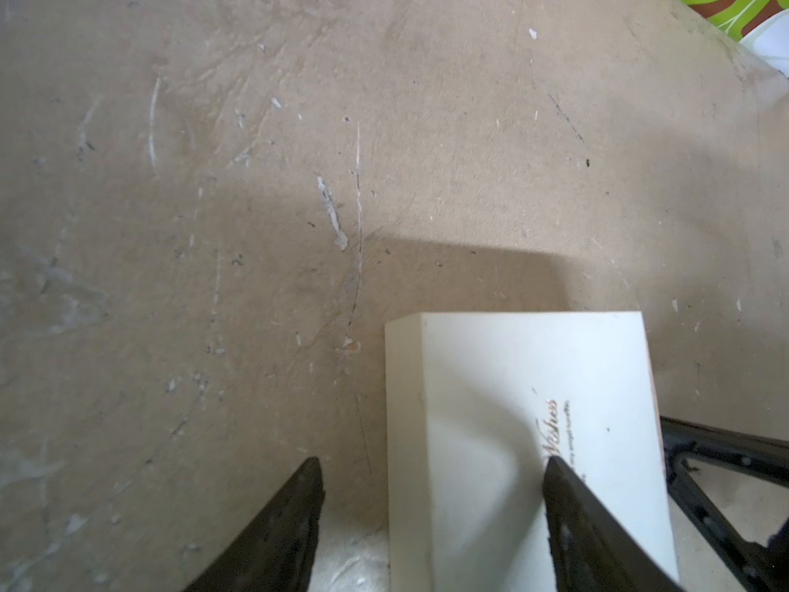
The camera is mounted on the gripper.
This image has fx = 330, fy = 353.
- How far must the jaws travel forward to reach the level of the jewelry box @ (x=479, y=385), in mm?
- Estimated 9mm.
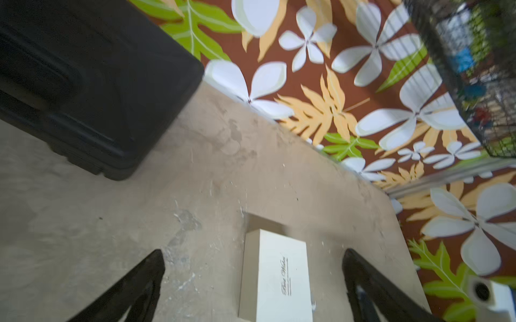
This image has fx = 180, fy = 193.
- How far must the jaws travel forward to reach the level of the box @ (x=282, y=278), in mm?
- Estimated 79mm.
